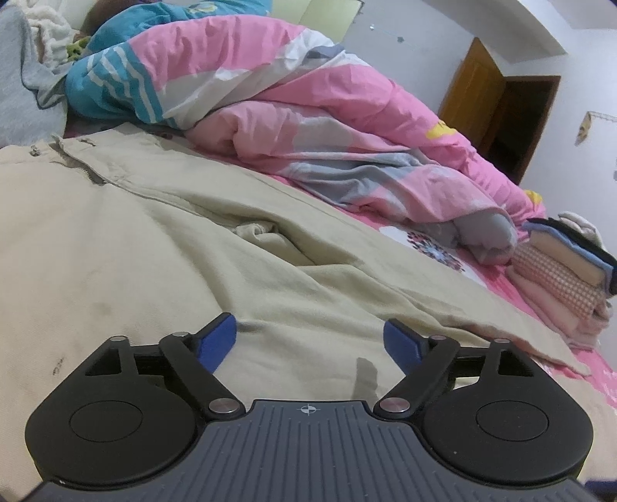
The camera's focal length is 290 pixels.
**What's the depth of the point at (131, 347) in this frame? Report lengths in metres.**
0.081 metres

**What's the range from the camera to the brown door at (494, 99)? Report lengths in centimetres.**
199.3 centimetres

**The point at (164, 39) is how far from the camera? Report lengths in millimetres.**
292 millimetres

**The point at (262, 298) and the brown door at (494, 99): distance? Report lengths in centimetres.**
291.9 centimetres

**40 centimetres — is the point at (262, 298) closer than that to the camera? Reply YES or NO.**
YES

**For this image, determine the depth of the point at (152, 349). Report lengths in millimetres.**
83 millimetres

